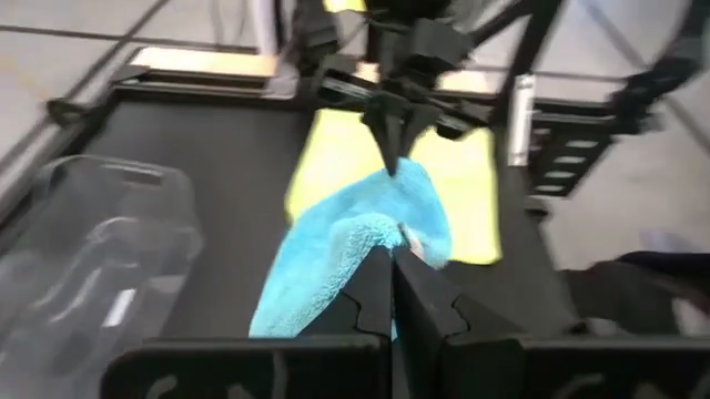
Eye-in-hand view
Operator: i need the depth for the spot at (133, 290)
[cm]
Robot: The camera is 42.8 centimeters from the spot at (133, 290).
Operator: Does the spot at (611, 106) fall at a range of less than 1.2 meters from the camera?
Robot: yes
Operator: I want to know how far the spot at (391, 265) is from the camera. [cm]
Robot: Looks like 9.1 centimeters.
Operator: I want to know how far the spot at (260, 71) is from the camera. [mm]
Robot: That's 716 millimeters.
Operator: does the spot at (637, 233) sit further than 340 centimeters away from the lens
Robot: no
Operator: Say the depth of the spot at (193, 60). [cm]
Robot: The depth is 73.0 centimeters.
